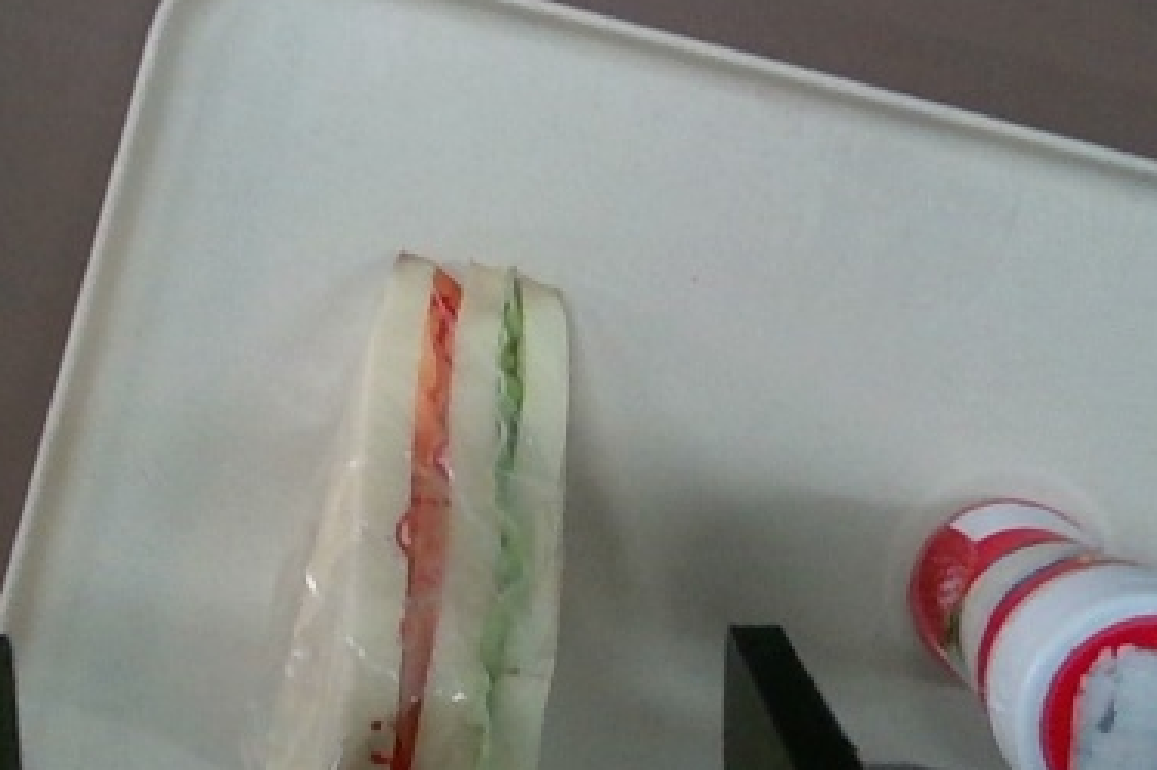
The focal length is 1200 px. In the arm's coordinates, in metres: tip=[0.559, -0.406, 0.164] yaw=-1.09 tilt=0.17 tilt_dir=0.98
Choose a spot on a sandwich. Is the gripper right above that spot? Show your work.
Sandwich: pixel (443, 595)
Spot straight below the gripper: (432, 433)
Offset right in the image ≈ 0.004 m
Offset up in the image ≈ -0.029 m
Image right, in the arm's axes = (cos(yaw), sin(yaw)) = (cos(-1.09), sin(-1.09)) = (0.462, -0.887)
Image up, in the arm's axes = (-sin(yaw), cos(yaw)) = (0.887, 0.462)
Move = offset right · image right + offset up · image up = 0.004 · (0.462, -0.887) + (-0.029) · (0.887, 0.462) = (-0.024, -0.017) m
Goal = tip + move = (0.559, -0.406) + (-0.024, -0.017) = (0.535, -0.423) m
Distance to move = √((-0.024)² + (-0.017)²) = 0.029 m
Lined up (within 0.02 m)? 0.029 ≥ 0.02, so no
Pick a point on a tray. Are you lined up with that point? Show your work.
Tray: pixel (784, 224)
Spot straight below the gripper: (432, 433)
Offset right in the image ≈ 0.088 m
Offset up in the image ≈ 0.043 m
Image right, in the arm's axes = (cos(yaw), sin(yaw)) = (cos(-1.09), sin(-1.09)) = (0.462, -0.887)
Image up, in the arm's axes = (-sin(yaw), cos(yaw)) = (0.887, 0.462)
Move = offset right · image right + offset up · image up = 0.088 · (0.462, -0.887) + 0.043 · (0.887, 0.462) = (0.079, -0.058) m
Goal = tip + move = (0.559, -0.406) + (0.079, -0.058) = (0.638, -0.464) m
Distance to move = √(0.079² + (-0.058)²) = 0.098 m
Lined up (within 0.02 m)? 0.098 ≥ 0.02, so no
